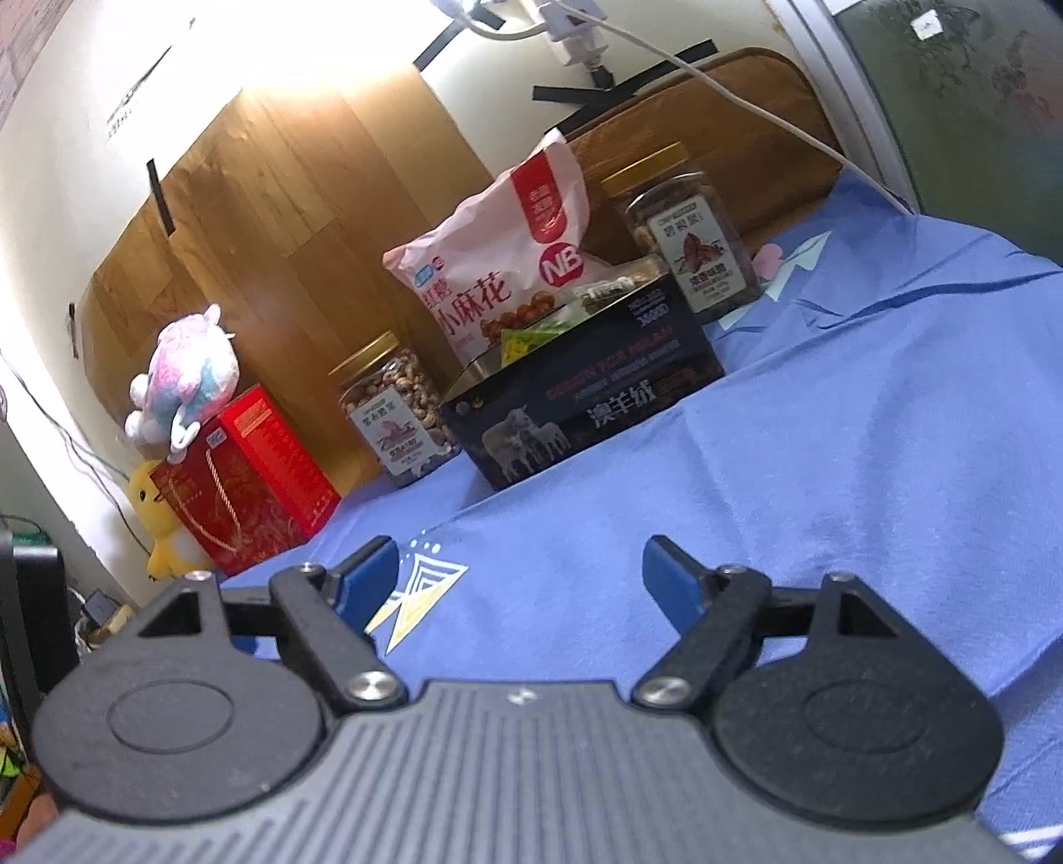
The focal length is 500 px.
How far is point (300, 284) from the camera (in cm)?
57.1
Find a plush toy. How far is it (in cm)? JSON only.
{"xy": [182, 379], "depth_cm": 48.9}
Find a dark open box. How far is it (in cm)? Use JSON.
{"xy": [584, 393], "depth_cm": 35.4}
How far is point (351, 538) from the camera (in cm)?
47.7
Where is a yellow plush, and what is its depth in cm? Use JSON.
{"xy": [163, 518], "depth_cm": 60.1}
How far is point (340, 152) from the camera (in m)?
0.493
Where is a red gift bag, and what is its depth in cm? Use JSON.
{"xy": [245, 484], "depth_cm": 54.8}
